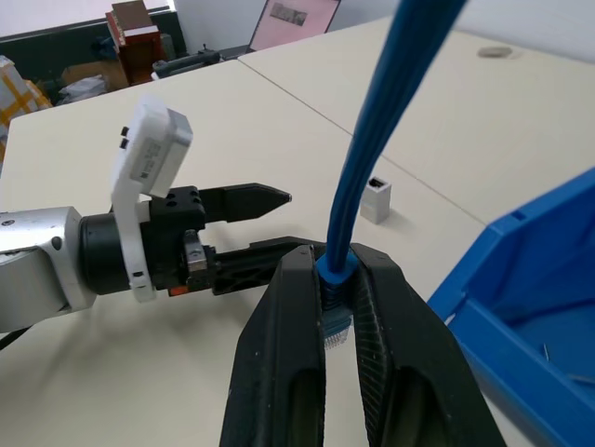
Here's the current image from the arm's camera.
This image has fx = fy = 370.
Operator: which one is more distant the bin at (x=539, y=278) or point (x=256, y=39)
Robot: point (x=256, y=39)
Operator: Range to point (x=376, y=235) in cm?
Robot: about 30.4 centimeters
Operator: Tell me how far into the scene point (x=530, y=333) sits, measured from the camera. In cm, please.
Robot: about 21.7 centimeters
